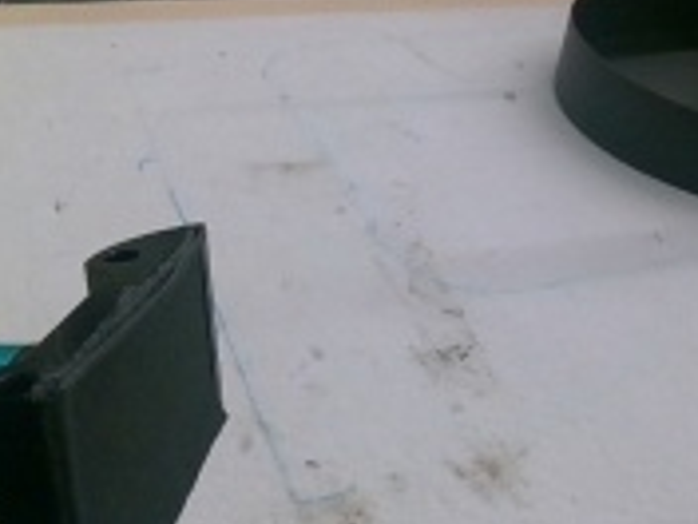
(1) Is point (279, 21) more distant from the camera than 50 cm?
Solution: No.
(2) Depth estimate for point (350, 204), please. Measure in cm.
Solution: 28.0 cm.
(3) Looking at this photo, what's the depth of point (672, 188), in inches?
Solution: 12.0 in.
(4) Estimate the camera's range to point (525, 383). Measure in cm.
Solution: 22.0 cm.
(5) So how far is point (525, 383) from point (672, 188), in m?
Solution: 0.126 m.
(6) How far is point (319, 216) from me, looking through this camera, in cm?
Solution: 27.4 cm.
